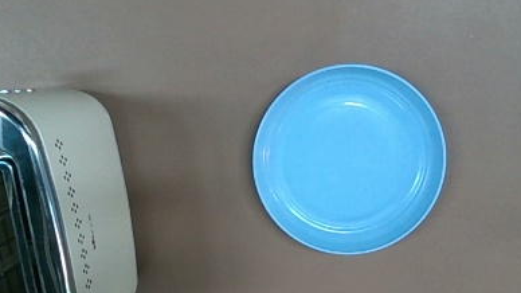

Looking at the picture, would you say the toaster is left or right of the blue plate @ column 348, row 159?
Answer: Left.
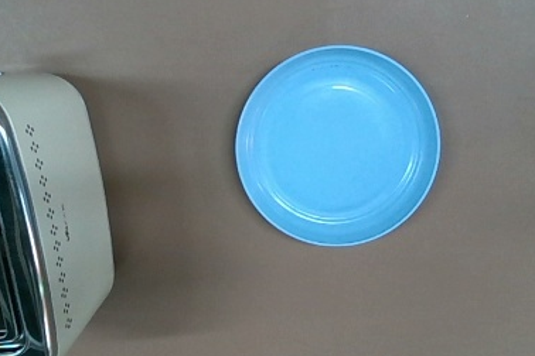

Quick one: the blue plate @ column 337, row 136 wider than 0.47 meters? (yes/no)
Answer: No.
